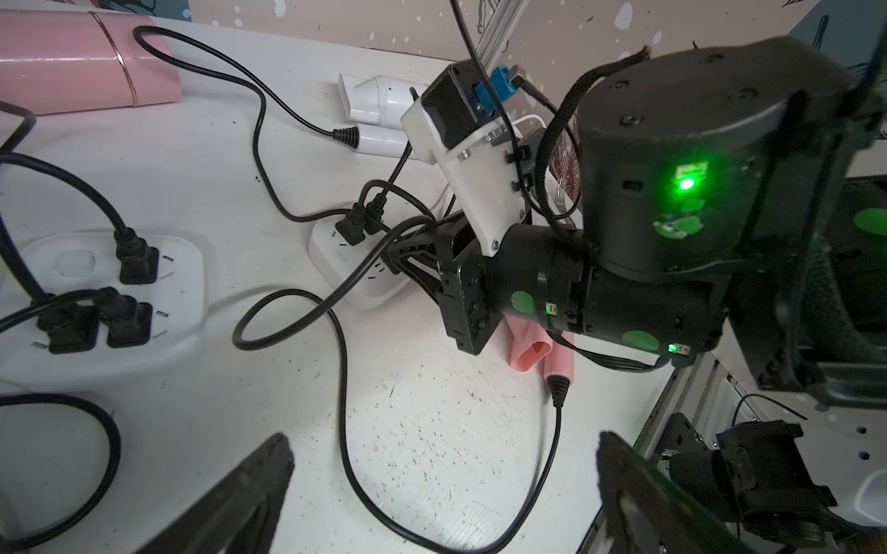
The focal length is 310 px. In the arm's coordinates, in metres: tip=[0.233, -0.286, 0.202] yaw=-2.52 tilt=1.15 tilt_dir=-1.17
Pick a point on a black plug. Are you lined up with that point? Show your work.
Black plug: pixel (140, 256)
Spot straight below the gripper: (327, 486)
Error right in the picture ≈ -0.152 m
Error up in the picture ≈ 0.111 m
Picture right, in the arm's axes = (cos(yaw), sin(yaw)) = (cos(-2.52), sin(-2.52)) = (-0.813, -0.582)
Picture up, in the arm's axes = (-sin(yaw), cos(yaw)) = (0.582, -0.813)
Move = error right × picture right + error up × picture up = -0.152 × (-0.813, -0.582) + 0.111 × (0.582, -0.813) = (0.188, -0.002) m
Target = tip + move = (0.233, -0.286) + (0.188, -0.002) = (0.421, -0.288) m
Distance to move = √(0.188² + (-0.002)²) = 0.188 m
Lined up (within 0.02 m)? 0.188 ≥ 0.02, so no
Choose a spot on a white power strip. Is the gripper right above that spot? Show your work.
White power strip: pixel (72, 260)
Spot straight below the gripper: (327, 486)
Error right in the picture ≈ -0.192 m
Error up in the picture ≈ 0.109 m
Picture right, in the arm's axes = (cos(yaw), sin(yaw)) = (cos(-2.52), sin(-2.52)) = (-0.813, -0.582)
Picture up, in the arm's axes = (-sin(yaw), cos(yaw)) = (0.582, -0.813)
Move = error right × picture right + error up × picture up = -0.192 × (-0.813, -0.582) + 0.109 × (0.582, -0.813) = (0.220, 0.023) m
Target = tip + move = (0.233, -0.286) + (0.220, 0.023) = (0.453, -0.263) m
Distance to move = √(0.220² + 0.023²) = 0.221 m
Lined up (within 0.02 m)? 0.221 ≥ 0.02, so no
